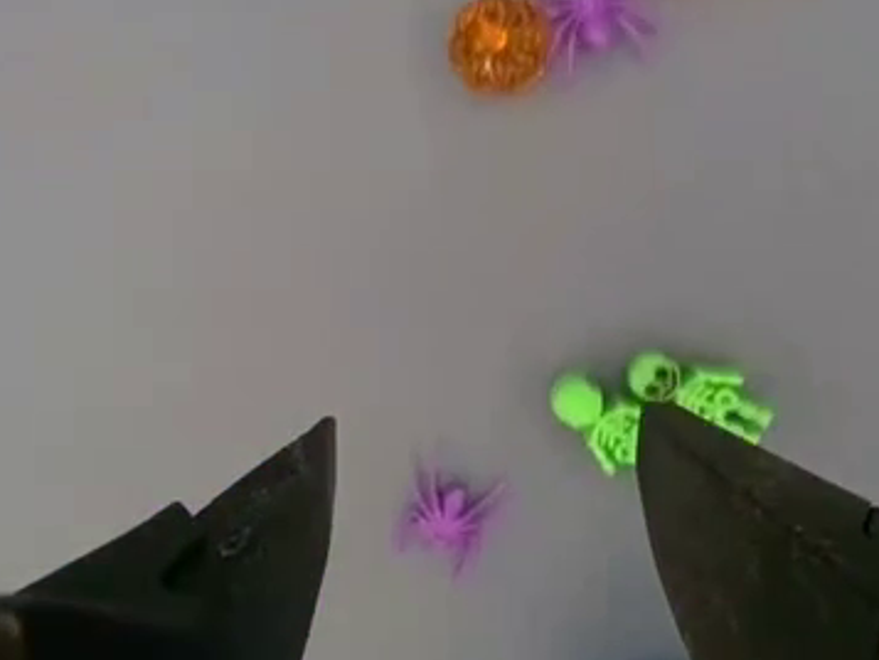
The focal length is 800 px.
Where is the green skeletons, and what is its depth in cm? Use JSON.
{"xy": [653, 373], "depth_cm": 19.2}
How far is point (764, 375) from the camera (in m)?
0.198
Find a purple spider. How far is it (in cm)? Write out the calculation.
Location: (449, 513)
Edge pixels: (404, 505), (481, 531)
Size in pixels = √((481 − 404)² + (531 − 505)²) = 81 px
Physical size ≈ 2.2 cm
Depth = focal length × physical size / size in pixels = 800 × 2.2 / 81 = 21.7 cm
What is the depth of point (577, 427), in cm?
19.5
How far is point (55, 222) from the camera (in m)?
0.213
